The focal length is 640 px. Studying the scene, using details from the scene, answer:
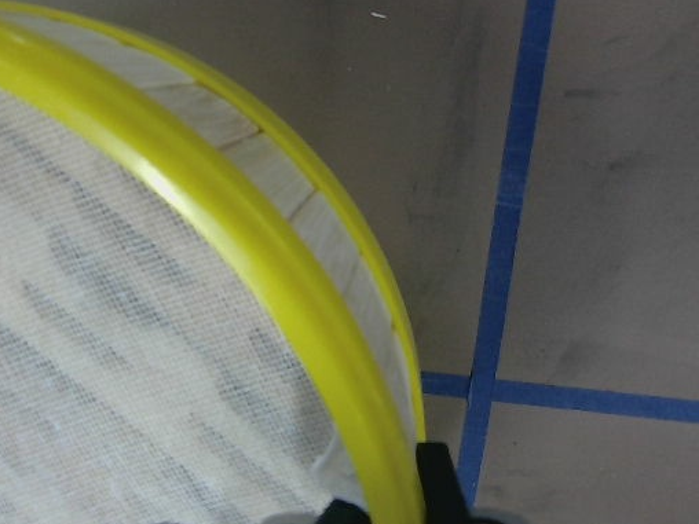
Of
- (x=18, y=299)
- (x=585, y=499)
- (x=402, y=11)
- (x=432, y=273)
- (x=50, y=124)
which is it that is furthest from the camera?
(x=585, y=499)

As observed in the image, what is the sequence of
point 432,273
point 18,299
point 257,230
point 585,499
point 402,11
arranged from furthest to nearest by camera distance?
point 585,499 → point 432,273 → point 402,11 → point 18,299 → point 257,230

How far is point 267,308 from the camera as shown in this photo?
10.9 cm

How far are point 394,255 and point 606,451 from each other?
0.122m

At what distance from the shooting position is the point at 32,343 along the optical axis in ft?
0.528

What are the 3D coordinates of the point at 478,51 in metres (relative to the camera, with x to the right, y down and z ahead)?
(0.046, -0.075, 0.227)

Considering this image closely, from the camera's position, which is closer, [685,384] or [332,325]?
[332,325]

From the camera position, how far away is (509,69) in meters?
0.228

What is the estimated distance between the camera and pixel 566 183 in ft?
0.780

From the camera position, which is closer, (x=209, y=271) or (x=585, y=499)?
(x=209, y=271)

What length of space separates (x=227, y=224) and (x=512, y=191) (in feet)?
0.522

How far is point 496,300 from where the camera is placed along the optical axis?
0.252 meters

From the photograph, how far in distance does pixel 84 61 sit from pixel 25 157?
48mm

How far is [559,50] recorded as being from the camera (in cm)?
22.5

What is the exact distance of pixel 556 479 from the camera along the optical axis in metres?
0.272

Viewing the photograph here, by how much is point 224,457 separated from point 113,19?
0.540 feet

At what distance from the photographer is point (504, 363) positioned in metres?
0.259

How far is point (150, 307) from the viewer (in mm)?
154

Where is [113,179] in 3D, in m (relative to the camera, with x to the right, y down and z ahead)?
(-0.052, -0.018, 0.142)

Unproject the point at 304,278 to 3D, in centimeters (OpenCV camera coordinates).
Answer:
(-0.8, 0.3, 10.9)

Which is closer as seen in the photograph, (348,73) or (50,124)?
(50,124)

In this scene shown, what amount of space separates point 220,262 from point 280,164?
2.7 cm

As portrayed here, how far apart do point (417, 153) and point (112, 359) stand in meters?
0.132
